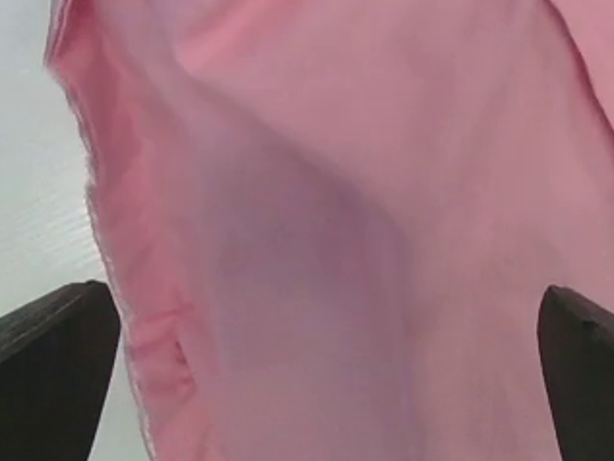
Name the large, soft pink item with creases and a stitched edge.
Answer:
A piece of fabric
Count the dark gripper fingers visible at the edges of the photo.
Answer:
Two
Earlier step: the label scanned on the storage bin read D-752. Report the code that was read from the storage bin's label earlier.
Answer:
The storage bin's label read D-752.
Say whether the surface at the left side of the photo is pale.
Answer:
Yes
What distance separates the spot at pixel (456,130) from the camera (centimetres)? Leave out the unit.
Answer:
21.5
